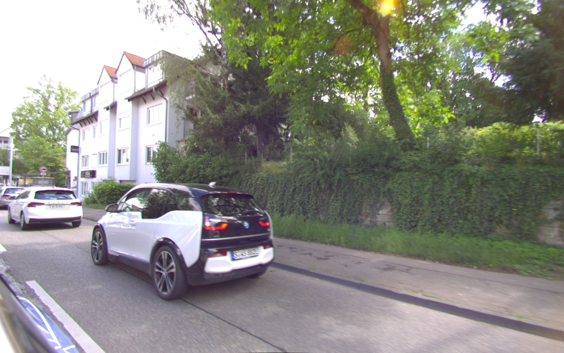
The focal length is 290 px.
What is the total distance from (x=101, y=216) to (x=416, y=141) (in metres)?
12.9

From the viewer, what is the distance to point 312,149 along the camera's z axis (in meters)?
9.18

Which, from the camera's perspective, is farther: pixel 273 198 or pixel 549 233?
pixel 273 198

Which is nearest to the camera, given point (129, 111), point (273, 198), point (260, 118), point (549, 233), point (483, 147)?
point (549, 233)

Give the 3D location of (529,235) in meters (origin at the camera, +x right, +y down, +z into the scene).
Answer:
(5.61, 1.30, 6.52)

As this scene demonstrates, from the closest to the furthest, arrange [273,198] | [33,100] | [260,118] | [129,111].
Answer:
[260,118], [273,198], [129,111], [33,100]

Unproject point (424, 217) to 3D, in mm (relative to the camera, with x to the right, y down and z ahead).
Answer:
(3936, 1086, 7880)

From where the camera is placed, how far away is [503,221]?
6953mm

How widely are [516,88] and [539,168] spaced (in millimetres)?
2248

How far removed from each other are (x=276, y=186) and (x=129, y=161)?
14.8 metres

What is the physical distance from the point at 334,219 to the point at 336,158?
193 centimetres

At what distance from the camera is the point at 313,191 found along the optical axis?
10.2 metres

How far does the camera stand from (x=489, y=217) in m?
7.03

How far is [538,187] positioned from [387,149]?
3.60m

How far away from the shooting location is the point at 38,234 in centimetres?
849

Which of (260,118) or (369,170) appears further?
(260,118)

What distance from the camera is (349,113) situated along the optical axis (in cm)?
1926

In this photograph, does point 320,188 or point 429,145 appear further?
point 320,188

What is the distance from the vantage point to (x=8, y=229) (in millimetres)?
9344

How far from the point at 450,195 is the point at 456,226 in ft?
2.49

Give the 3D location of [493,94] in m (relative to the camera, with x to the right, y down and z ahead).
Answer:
(6.40, -2.32, 8.69)

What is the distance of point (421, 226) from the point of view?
789 centimetres

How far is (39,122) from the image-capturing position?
49.9 m
